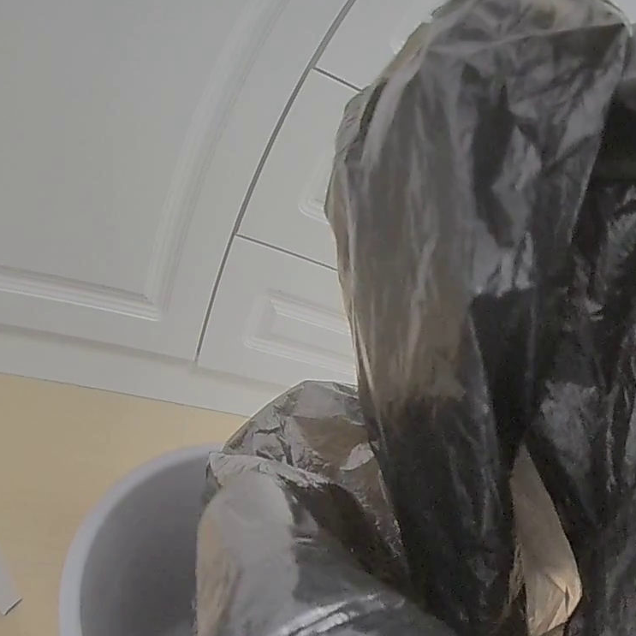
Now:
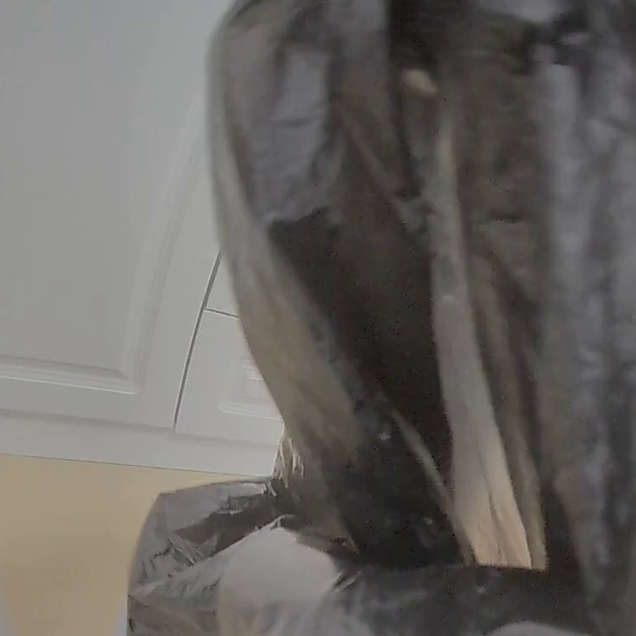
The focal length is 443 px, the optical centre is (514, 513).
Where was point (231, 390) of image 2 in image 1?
[258, 325]
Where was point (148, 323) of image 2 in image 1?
[176, 246]
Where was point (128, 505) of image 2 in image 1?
[142, 437]
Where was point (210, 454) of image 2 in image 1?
[232, 393]
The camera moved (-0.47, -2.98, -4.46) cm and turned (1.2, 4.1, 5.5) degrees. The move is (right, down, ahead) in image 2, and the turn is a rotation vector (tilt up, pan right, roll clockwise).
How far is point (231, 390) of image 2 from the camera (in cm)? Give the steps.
Same point in image 1: (258, 325)
Lens distortion: too large to triangulate
Depth ≈ 49.1 cm
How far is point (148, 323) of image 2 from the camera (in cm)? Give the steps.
Same point in image 1: (176, 246)
Lens distortion: too large to triangulate
Depth ≈ 37.1 cm
